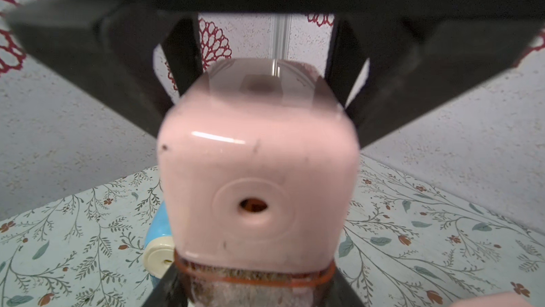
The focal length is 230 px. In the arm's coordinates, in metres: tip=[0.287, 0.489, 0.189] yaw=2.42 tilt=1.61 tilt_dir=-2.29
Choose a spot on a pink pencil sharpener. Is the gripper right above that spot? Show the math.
Pink pencil sharpener: at (259, 148)
Going straight down, the gripper lands at: (254, 276)
Offset right in the image ≈ 0.002 m
Offset up in the image ≈ -0.019 m (measured in the arm's xy plane; from this camera angle, the point appears above the landing spot)
Image right, in the arm's axes = (cos(yaw), sin(yaw)) = (cos(2.42), sin(2.42)) = (-0.751, 0.661)
Image up, in the arm's axes = (-sin(yaw), cos(yaw)) = (-0.661, -0.751)
Move = offset right × image right + offset up × image up = 0.002 × (-0.751, 0.661) + (-0.019) × (-0.661, -0.751) = (0.011, 0.016) m
Target = tip + move = (0.287, 0.489) + (0.011, 0.016) = (0.298, 0.505) m
Distance to move = √(0.011² + 0.016²) = 0.019 m
Lined up (within 0.02 m)? 0.019 < 0.02, so yes
